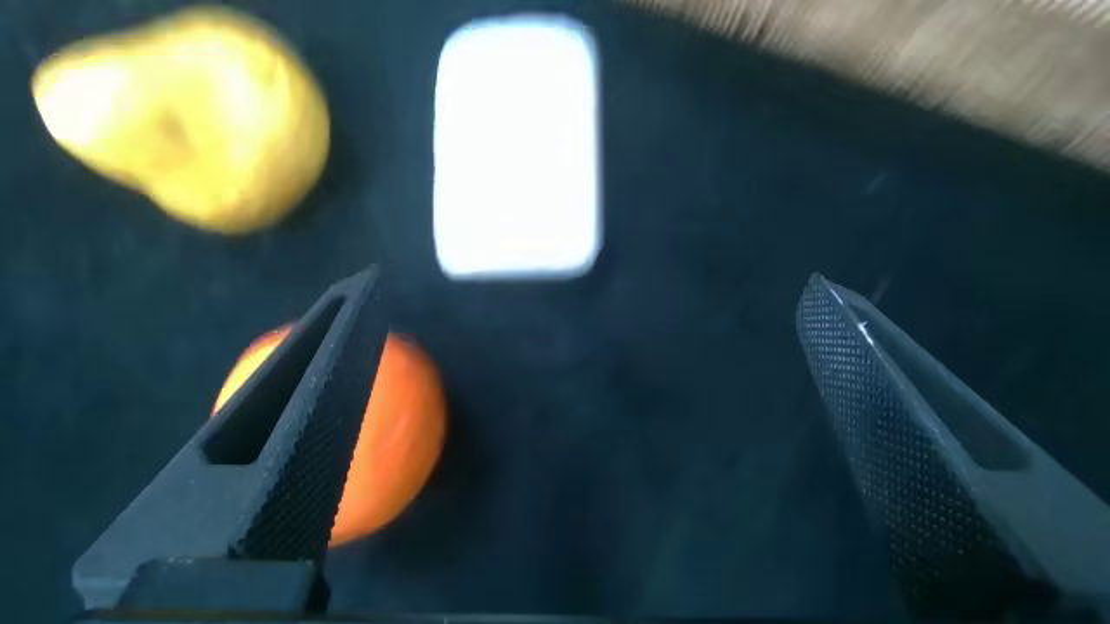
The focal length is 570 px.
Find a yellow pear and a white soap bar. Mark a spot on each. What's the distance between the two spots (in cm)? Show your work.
Yellow pear: at (179, 101), depth ≈ 17.9 cm
White soap bar: at (517, 144), depth ≈ 20.1 cm
Difference across the image ≈ 10.8 cm
Depth difference = 20.1 − 17.9 = 2.2 cm
Distance = √(difference across the image² + depth difference²) = √(10.8² + 2.2²) = 11.0 cm
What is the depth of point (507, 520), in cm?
22.1
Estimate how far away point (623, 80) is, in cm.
21.6
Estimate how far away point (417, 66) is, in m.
0.229
